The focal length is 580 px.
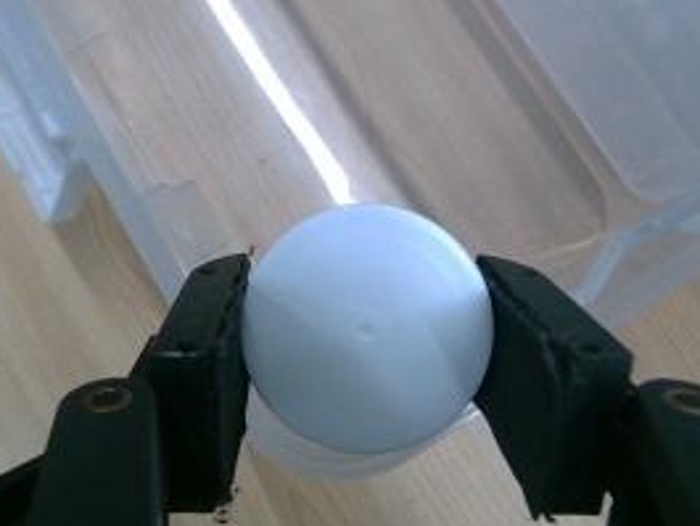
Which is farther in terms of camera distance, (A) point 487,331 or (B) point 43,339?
(B) point 43,339

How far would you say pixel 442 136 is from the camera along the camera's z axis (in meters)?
0.27

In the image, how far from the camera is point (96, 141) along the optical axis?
6.59 inches

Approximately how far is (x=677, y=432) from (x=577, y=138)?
23.7 cm

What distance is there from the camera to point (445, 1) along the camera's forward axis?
0.927 feet

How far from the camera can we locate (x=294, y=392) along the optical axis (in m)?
0.09

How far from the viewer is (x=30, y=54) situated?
0.16 meters

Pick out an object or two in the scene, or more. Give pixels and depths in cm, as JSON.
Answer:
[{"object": "white ball", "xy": [365, 329], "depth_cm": 8.7}]

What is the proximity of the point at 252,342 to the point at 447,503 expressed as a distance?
7.56 inches

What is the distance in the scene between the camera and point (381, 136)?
27.0cm

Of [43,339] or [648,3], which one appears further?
[648,3]

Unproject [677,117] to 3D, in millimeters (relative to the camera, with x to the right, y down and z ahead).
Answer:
(154, -69, 282)

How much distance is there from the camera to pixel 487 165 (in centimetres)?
27.2

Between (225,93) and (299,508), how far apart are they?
0.625 feet

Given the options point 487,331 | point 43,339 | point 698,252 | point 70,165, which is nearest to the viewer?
point 487,331

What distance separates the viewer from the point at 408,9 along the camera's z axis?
28.1 cm

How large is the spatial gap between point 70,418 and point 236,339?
1.08 inches

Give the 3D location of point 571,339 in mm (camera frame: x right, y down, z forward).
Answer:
(28, 10, 76)
